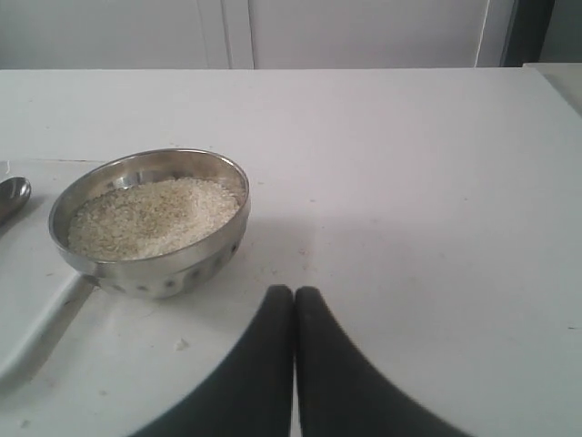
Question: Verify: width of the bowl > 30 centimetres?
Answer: No.

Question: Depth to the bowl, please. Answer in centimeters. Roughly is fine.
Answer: Approx. 31 centimetres.

